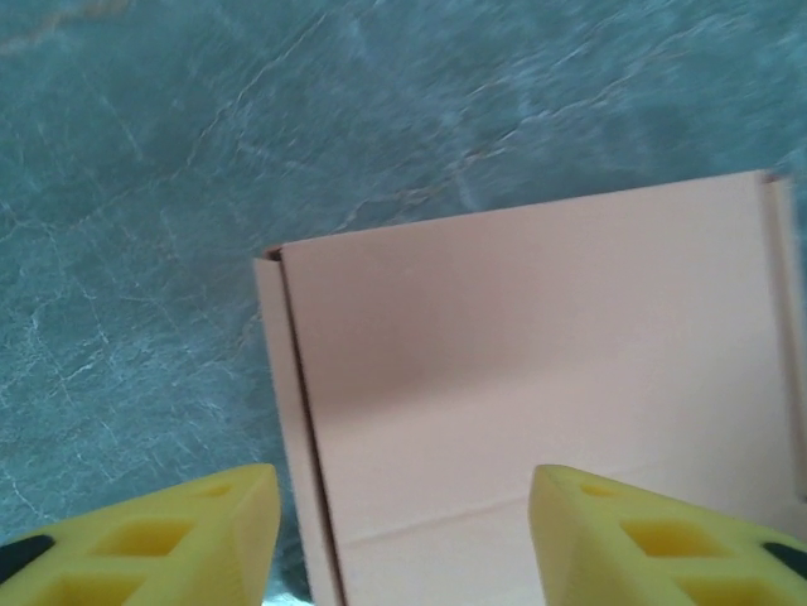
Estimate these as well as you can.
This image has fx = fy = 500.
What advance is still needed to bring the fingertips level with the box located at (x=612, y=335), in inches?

2.0

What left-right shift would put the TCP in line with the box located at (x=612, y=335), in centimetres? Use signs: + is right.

+5.8

